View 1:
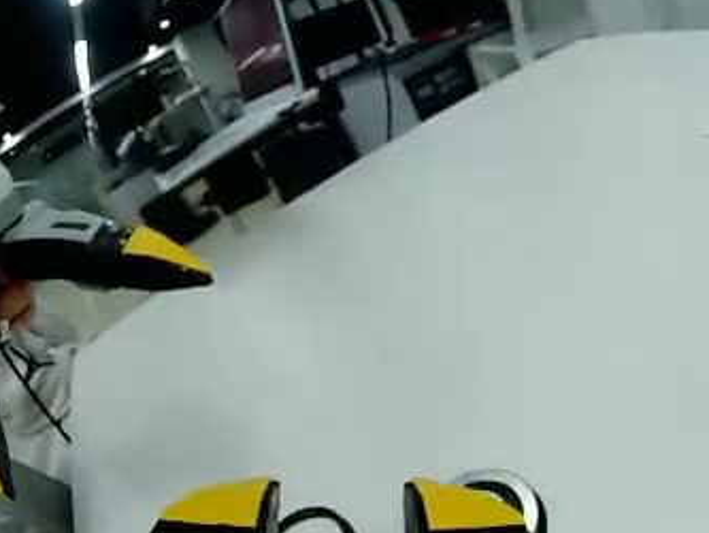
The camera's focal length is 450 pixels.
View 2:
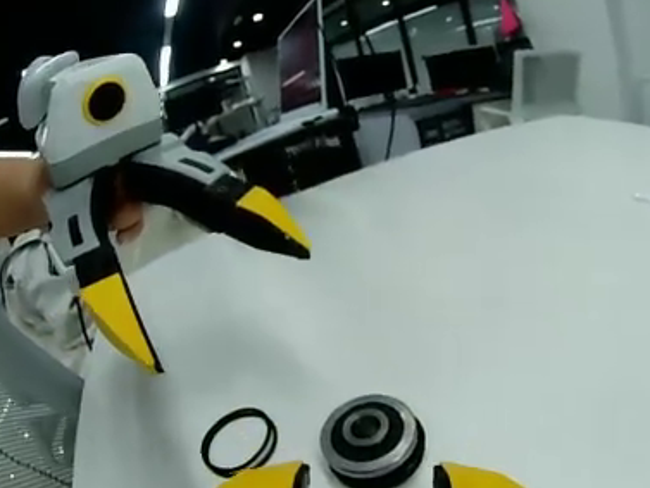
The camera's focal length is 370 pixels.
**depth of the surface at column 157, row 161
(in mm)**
201mm

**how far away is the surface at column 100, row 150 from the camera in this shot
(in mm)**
177mm

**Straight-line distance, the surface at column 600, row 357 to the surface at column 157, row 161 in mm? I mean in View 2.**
274mm

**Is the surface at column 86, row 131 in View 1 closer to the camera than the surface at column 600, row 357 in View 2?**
no

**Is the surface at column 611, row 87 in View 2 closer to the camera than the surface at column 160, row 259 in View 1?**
no

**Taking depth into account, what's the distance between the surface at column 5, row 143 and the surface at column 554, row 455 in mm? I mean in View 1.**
5229mm

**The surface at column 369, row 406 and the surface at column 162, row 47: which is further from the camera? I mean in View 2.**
the surface at column 162, row 47

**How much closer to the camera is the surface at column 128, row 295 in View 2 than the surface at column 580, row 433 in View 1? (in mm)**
23mm

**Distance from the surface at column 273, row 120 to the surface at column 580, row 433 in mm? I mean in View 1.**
556mm

